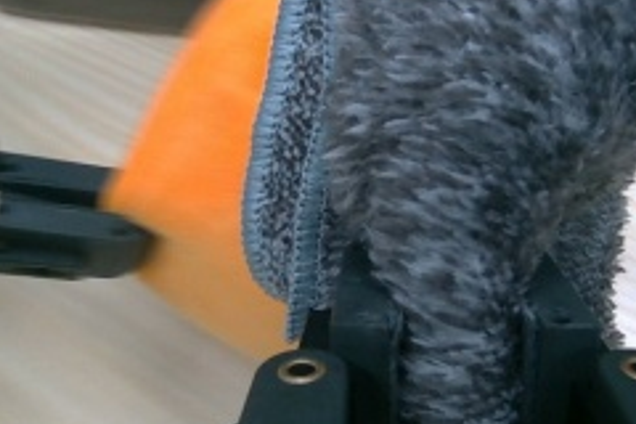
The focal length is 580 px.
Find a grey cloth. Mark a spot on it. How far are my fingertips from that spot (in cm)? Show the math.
Where the fingertips would meet: at (434, 274), depth ≈ 11.2 cm
Grey cloth: at (523, 41), depth ≈ 7.0 cm
Ahead = object depth − fingertip depth = 7.0 − 11.2 = -4.2 cm
Right of the fingertips ≈ 0.8 cm
Down from the fingertips ≈ -3.1 cm
Total distance = √(ahead² + right² + down²) = √((-4.2)² + 0.8² + (-3.1)²) = 5.3 cm
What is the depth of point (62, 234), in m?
0.142
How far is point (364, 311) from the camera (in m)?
0.076
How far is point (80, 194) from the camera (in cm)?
15.5
